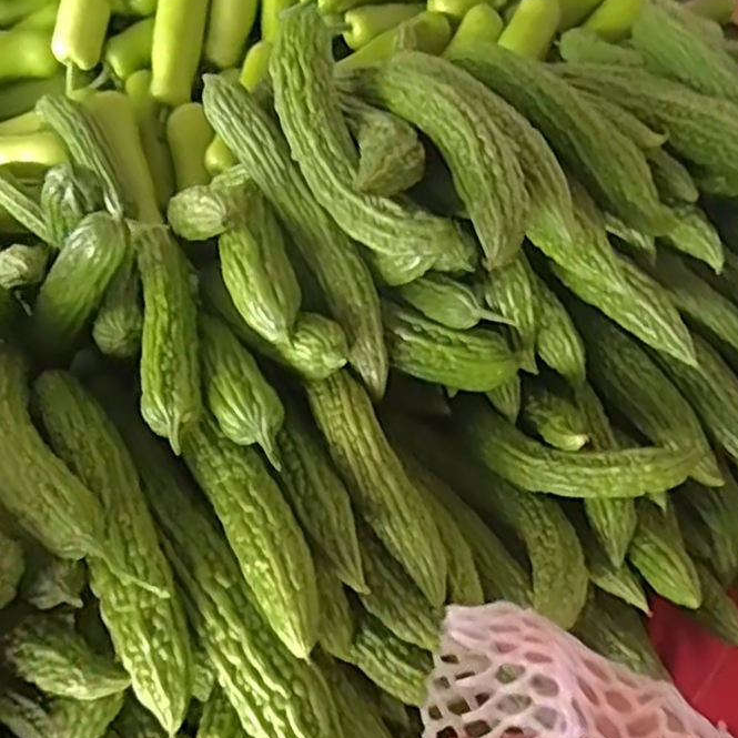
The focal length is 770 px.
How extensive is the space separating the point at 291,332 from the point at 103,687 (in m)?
0.252

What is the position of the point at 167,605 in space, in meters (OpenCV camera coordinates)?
(-0.123, 0.145, 0.476)

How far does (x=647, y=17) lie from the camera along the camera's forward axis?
801 mm

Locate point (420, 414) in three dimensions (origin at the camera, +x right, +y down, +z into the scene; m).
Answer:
(0.046, 0.041, 0.701)

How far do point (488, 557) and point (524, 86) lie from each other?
0.419 metres

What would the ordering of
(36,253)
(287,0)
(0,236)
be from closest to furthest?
(36,253)
(0,236)
(287,0)

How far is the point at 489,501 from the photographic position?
669mm

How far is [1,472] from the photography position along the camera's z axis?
0.492 m

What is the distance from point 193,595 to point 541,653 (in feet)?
0.949

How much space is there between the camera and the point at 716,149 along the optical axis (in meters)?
0.652

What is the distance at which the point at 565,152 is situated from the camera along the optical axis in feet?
2.200

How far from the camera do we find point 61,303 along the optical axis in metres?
0.596

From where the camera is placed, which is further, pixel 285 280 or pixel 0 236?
pixel 0 236

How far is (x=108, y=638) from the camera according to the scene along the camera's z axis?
0.482 meters

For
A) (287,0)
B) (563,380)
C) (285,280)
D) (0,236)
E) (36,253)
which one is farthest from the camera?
(287,0)

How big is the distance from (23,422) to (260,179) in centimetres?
24.9

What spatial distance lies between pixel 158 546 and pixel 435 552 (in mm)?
191

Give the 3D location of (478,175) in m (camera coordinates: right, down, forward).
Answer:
(0.074, -0.129, 0.517)

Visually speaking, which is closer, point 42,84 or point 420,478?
point 420,478

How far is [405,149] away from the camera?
52.8 centimetres

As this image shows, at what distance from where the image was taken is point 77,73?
1021 millimetres

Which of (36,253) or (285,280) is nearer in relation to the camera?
(285,280)

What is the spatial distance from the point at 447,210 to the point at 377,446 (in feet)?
0.619
